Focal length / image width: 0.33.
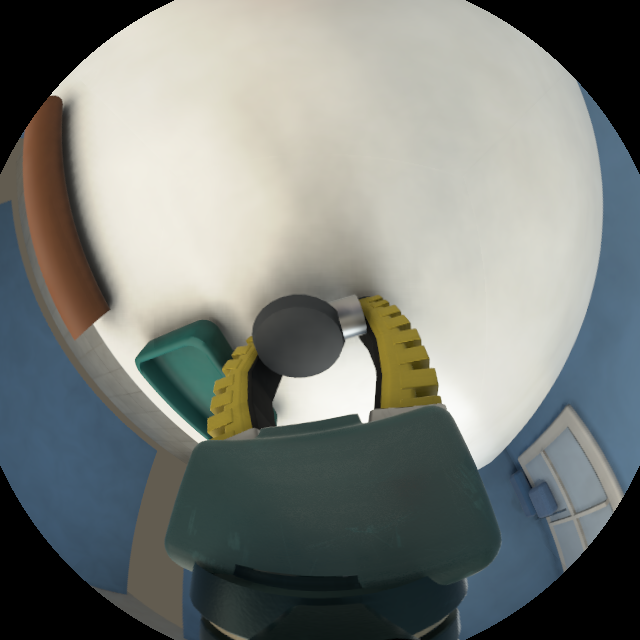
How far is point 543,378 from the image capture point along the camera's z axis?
0.260 metres

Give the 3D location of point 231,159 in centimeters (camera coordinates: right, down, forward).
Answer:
(-4.9, -8.9, 8.6)

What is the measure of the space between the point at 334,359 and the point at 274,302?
0.043 m

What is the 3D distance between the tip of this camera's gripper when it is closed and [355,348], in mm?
33

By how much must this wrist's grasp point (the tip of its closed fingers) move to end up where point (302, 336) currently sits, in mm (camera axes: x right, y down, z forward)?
(-9, 0, -40)

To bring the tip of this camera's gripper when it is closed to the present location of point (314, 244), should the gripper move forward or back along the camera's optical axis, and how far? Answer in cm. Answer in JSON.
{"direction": "back", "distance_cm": 2.4}

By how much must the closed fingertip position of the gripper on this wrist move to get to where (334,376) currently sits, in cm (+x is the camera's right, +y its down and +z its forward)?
(1.1, 3.8, 2.9)

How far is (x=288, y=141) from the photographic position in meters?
0.085

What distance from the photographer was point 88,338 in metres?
1.101

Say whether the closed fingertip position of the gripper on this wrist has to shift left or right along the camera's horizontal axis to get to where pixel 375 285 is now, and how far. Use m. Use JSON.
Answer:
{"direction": "right", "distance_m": 0.035}

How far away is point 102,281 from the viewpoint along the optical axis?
0.106 m

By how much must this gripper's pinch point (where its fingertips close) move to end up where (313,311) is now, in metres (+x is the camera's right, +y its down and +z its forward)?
(-0.004, -0.012, -0.045)

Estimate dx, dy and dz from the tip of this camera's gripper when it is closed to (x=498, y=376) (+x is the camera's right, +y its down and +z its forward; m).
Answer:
(0.242, 0.069, 0.068)

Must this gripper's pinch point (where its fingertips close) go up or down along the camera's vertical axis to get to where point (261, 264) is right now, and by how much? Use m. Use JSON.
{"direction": "up", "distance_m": 0.041}

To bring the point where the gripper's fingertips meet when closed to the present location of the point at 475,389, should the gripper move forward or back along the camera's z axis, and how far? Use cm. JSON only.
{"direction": "forward", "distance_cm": 7.2}

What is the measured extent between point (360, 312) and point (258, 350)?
5.4cm

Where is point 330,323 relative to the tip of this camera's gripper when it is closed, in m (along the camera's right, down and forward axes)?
(0.004, -0.006, -0.042)

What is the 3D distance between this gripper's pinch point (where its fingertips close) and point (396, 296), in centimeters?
5.7

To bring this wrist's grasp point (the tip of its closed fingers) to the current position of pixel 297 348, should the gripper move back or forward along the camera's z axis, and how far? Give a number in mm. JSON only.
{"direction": "back", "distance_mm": 37}

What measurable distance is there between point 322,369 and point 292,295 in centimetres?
4.3
